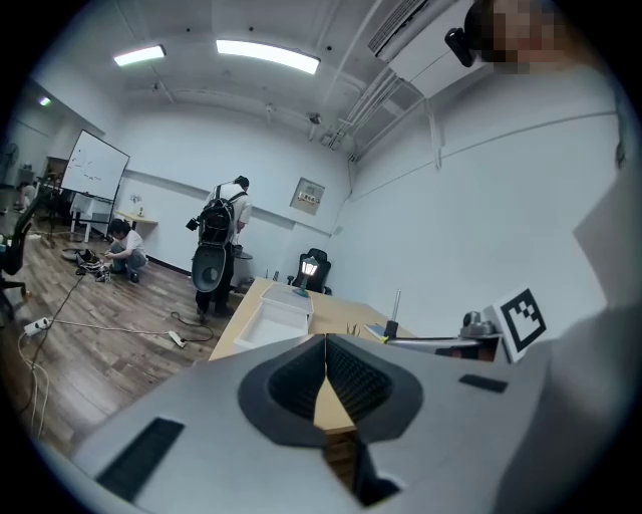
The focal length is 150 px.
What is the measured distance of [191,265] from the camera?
210.3 centimetres

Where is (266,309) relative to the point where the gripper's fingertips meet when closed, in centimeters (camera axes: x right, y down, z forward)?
(-20.4, 13.1, 38.7)

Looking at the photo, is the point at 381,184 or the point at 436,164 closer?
the point at 436,164

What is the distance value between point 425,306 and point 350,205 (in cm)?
200.0

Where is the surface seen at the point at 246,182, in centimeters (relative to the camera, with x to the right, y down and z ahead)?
(-90.5, -89.4, 158.6)

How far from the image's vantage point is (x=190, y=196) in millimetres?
1988

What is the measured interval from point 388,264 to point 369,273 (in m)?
0.268

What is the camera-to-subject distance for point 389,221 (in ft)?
4.737

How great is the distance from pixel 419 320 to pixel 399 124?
95.32 inches

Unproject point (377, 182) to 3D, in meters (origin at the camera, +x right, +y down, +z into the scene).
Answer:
(0.735, -0.997, 1.826)

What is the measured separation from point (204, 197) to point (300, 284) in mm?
2198

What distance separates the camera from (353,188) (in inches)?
99.37

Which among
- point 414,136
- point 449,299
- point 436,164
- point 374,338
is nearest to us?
point 374,338

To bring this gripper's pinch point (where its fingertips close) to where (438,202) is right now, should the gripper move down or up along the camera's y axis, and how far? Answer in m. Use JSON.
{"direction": "up", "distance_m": 0.467}

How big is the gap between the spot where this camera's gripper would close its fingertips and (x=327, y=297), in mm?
1087

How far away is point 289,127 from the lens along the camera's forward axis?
223.8 centimetres

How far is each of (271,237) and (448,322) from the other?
2.451m

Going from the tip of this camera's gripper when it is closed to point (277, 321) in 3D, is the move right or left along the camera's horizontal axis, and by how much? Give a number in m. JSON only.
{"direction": "left", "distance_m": 0.166}

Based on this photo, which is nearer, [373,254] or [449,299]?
[449,299]

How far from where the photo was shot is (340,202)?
2594 millimetres

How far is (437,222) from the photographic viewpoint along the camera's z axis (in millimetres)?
921

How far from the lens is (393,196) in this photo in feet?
4.806

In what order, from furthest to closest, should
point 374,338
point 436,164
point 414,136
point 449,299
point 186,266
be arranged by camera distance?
1. point 186,266
2. point 414,136
3. point 436,164
4. point 449,299
5. point 374,338

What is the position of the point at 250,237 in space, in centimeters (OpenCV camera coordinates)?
(-118.4, -32.5, 234.1)

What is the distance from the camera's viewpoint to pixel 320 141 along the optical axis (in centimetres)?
238.4

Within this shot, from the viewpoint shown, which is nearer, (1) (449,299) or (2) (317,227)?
(1) (449,299)

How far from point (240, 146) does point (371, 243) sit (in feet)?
8.733
